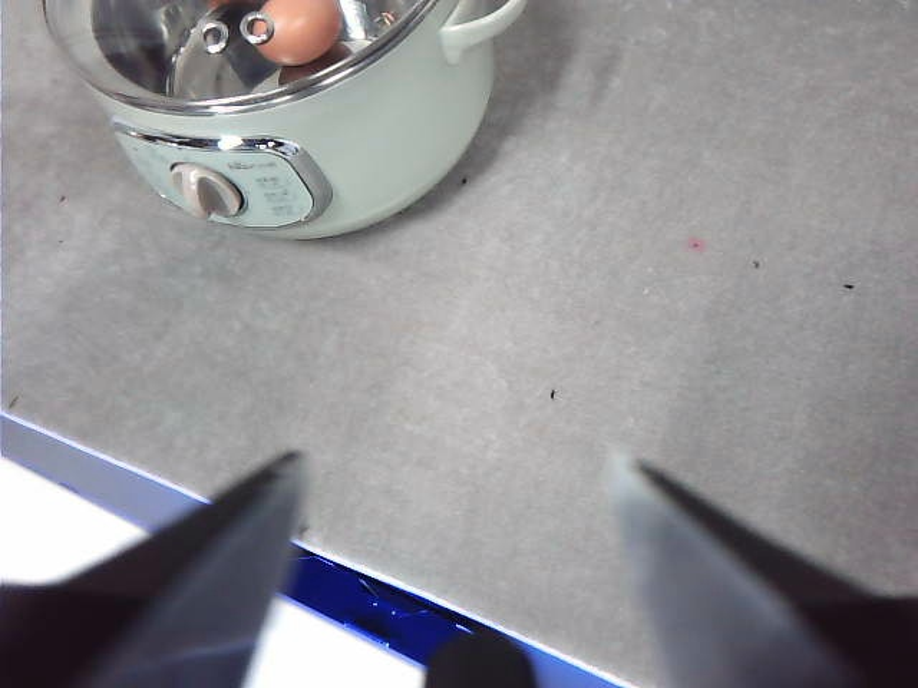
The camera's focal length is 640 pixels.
Q: how much distance between gripper fingers and the pot at column 373, row 142
I need it in metres. Format: JSON
A: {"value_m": 0.265}
Q: From the tips of the fingers, how far forward along the approach axis is the egg at column 299, row 25, in metres? Format: JSON
A: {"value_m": 0.310}
Q: alignment move for the egg at column 299, row 25, in metres? Format: JSON Positive means right and down.
A: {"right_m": -0.100, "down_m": -0.108}
